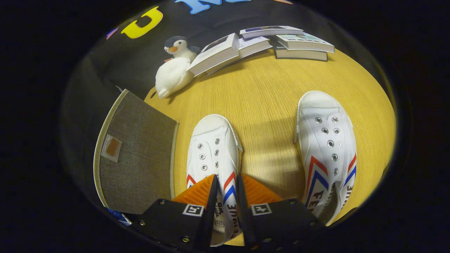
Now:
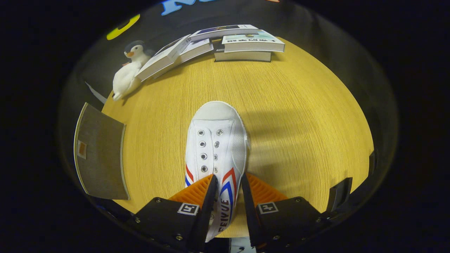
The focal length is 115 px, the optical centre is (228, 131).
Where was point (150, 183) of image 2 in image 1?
hidden
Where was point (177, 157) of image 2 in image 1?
[271, 156]
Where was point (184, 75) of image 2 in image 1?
[249, 69]
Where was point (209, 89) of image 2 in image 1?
[288, 83]
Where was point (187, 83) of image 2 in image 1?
[258, 77]
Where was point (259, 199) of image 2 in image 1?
on the gripper
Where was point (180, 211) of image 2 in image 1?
on the gripper
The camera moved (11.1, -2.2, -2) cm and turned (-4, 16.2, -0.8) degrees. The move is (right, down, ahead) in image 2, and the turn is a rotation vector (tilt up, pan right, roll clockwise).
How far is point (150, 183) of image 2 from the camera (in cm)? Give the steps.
Same point in image 1: hidden, so can't triangulate
Depth ≈ 18.2 cm
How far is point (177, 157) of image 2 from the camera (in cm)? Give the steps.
Same point in image 1: (271, 156)
Lens distortion: too large to triangulate
Depth ≈ 19.4 cm
